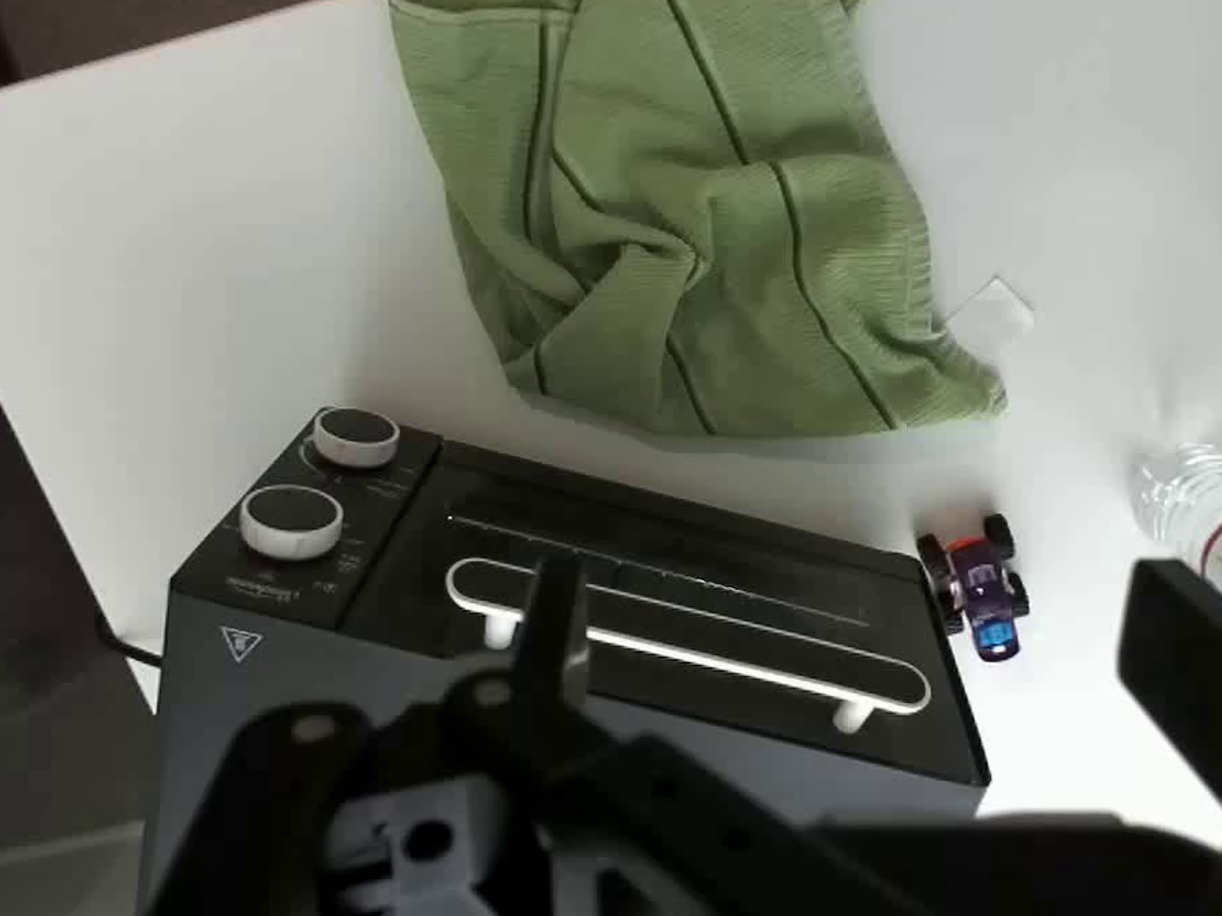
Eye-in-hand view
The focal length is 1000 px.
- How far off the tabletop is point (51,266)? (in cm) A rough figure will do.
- It's 0 centimeters up.
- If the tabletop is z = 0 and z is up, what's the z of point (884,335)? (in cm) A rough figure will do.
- Its height is 2 centimeters.
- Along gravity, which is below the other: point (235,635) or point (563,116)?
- Point (563,116) is lower.
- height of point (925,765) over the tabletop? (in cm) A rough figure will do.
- Its height is 20 centimeters.
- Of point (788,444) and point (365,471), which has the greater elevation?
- Point (365,471) is higher.
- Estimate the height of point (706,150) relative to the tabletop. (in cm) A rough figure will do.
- It's 2 centimeters up.
